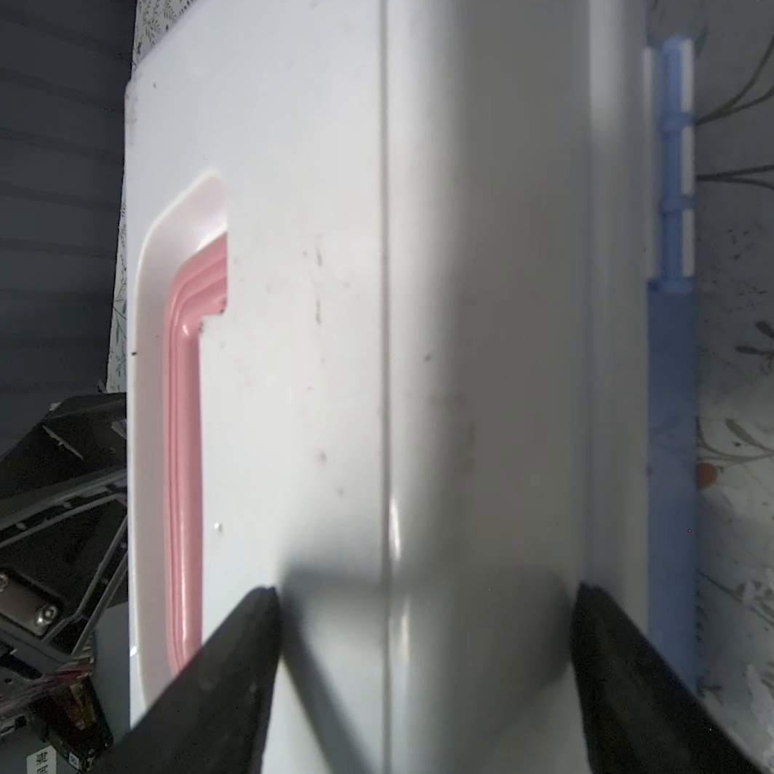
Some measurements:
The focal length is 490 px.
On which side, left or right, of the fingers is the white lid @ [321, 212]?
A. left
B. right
A
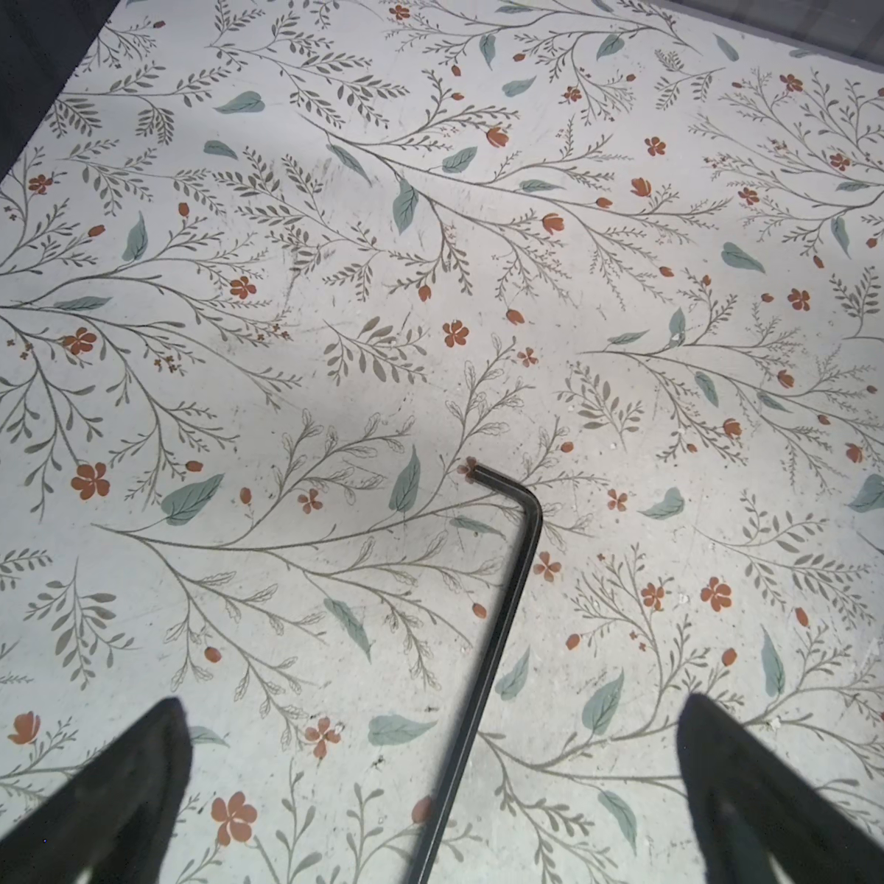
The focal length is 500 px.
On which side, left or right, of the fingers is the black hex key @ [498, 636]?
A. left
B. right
B
